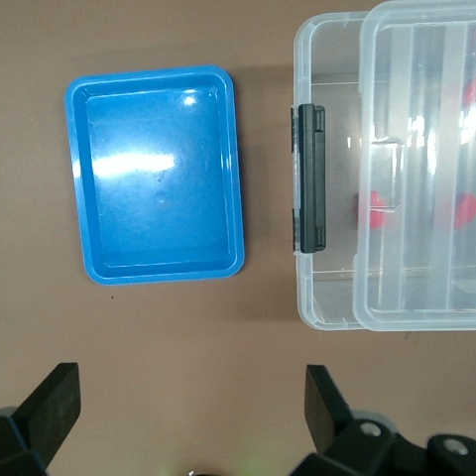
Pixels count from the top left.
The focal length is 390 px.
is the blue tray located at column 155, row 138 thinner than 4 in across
Nope.

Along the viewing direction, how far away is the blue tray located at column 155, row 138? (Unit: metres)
About 0.624 m.

